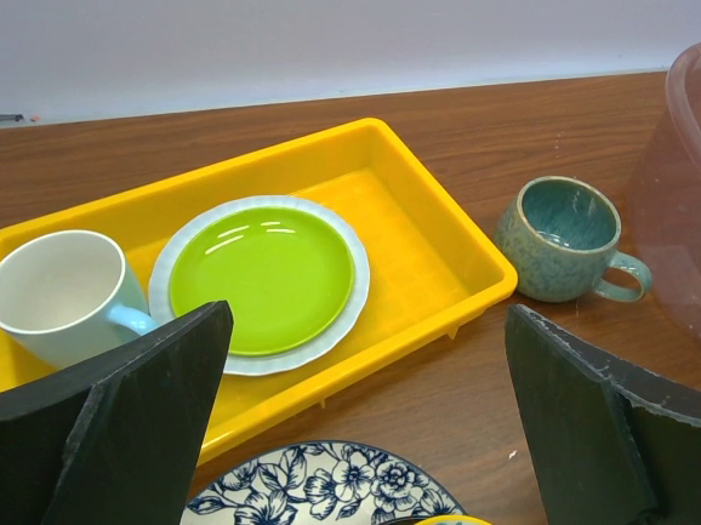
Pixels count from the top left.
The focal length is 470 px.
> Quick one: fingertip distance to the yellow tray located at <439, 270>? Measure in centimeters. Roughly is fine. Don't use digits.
thirty-two centimetres
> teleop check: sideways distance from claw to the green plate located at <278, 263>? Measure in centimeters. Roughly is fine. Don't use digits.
left: nine centimetres
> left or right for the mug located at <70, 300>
left
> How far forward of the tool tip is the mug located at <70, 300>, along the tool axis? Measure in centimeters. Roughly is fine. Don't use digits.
twelve centimetres
